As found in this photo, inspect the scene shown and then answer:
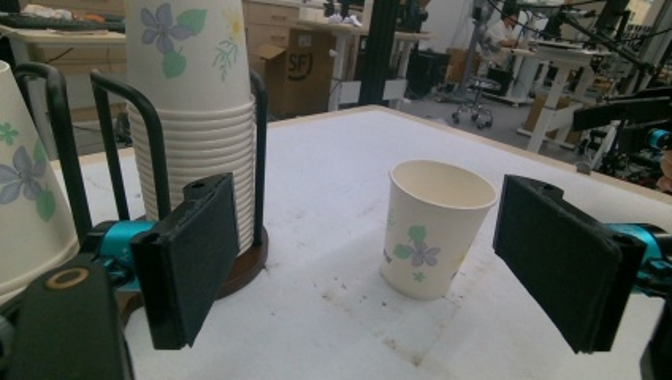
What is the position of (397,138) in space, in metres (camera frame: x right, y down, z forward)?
(0.099, -0.084, 0.564)

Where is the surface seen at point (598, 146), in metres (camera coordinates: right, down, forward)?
(2.119, -0.352, 2.758)

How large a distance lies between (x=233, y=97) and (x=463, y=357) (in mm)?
202

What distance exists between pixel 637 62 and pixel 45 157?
68.22 inches

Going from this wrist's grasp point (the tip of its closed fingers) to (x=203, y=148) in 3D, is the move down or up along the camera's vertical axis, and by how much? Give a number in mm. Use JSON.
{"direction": "up", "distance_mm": 31}

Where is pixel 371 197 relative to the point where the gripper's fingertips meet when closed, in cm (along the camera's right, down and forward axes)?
(2.8, 0.0, 25.8)

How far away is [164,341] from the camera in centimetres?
7.0

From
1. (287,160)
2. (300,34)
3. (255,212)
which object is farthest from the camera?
(300,34)

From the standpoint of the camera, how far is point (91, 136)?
6.476 feet

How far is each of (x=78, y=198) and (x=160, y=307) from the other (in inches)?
4.43

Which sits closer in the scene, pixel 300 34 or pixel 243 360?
pixel 243 360

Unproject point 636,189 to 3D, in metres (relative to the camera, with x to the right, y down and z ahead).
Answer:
(0.442, -0.001, 0.503)

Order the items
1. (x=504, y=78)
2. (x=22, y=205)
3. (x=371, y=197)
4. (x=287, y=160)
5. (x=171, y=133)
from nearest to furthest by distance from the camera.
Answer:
(x=22, y=205) → (x=171, y=133) → (x=371, y=197) → (x=287, y=160) → (x=504, y=78)

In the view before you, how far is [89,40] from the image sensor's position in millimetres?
1109

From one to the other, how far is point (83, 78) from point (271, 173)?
166.4cm

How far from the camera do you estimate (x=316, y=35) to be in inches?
98.69

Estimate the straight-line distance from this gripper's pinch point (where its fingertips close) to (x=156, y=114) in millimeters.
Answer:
112

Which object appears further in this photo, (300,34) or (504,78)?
(504,78)

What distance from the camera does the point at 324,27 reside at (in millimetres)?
2195

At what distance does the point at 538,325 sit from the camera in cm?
23.4

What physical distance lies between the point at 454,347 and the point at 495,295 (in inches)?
2.71

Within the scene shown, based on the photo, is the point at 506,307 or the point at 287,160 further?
the point at 287,160

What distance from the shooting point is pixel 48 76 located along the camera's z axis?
0.14 m

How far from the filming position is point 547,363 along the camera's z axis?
20.7 centimetres

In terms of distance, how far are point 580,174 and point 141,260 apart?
0.62 metres

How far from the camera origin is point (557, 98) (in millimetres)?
2266

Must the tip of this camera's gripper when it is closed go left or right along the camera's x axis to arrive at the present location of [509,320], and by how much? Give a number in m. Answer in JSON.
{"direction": "right", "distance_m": 0.109}
